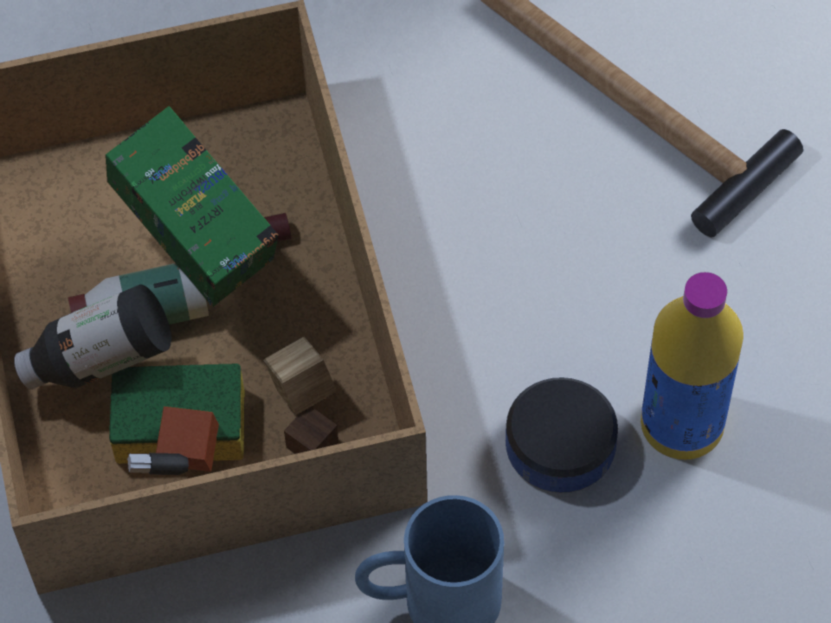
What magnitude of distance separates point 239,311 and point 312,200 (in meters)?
0.12

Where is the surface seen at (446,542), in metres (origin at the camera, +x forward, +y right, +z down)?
(1.766, 0.023, 0.170)

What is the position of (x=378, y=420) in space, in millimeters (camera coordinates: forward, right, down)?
(1851, -28, 84)

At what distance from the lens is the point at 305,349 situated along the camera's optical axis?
5.966 ft

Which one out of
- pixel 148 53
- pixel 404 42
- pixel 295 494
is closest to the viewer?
pixel 295 494

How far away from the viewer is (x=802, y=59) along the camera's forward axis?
2.02m

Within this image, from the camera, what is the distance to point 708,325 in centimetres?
169.0

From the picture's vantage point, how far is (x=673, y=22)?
6.695ft

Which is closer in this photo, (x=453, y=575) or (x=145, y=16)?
(x=453, y=575)

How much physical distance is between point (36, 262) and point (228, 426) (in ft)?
0.79

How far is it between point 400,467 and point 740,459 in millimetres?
272

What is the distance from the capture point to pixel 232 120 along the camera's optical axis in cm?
199.3

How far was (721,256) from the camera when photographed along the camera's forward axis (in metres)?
1.92

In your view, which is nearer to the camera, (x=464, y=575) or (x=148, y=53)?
(x=464, y=575)

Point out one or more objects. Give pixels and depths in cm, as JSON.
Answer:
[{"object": "hammer", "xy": [662, 118], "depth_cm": 196.2}]

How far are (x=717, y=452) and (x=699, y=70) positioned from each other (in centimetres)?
35.9

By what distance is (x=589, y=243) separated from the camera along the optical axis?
76.04 inches

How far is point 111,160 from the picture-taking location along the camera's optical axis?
180.1 cm
